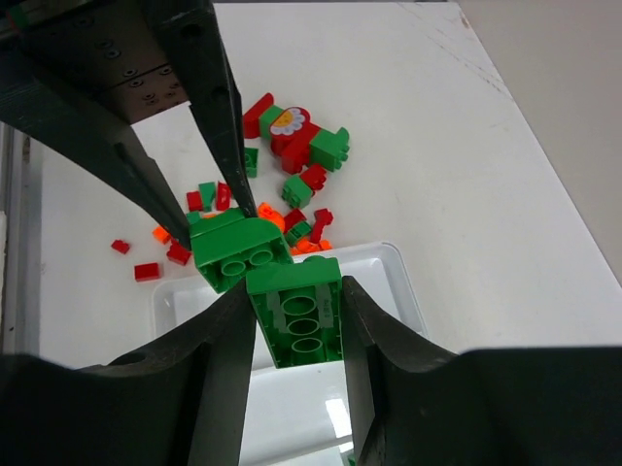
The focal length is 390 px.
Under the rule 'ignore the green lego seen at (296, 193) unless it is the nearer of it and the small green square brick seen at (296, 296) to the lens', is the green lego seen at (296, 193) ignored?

yes

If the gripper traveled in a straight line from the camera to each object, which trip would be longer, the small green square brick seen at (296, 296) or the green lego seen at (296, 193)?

the green lego

